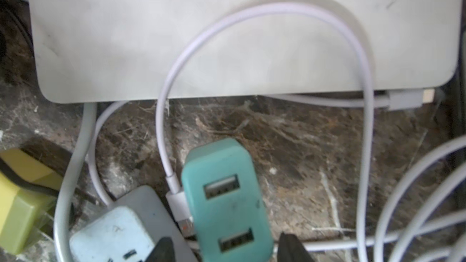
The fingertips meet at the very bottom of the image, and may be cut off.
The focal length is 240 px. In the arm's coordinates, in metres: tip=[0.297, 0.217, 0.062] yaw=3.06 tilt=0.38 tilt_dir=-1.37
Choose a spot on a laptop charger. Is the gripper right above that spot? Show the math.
Laptop charger: pixel (227, 206)
Going straight down, the gripper lands at: (229, 244)
Error right in the picture: about -0.001 m
Error up in the picture: about 0.014 m
Picture right, in the arm's axes = (cos(yaw), sin(yaw)) = (cos(3.06), sin(3.06)) = (-0.997, 0.082)
Picture up, in the arm's axes = (-sin(yaw), cos(yaw)) = (-0.082, -0.997)
Move = error right * picture right + error up * picture up = -0.001 * (-0.997, 0.082) + 0.014 * (-0.082, -0.997) = (0.000, -0.014) m
Target = tip + move = (0.297, 0.217) + (0.000, -0.014) = (0.297, 0.203) m
Distance to move = sqrt(0.000^2 + (-0.014)^2) = 0.014 m
Lined up (within 0.02 m)? 0.014 < 0.02, so yes
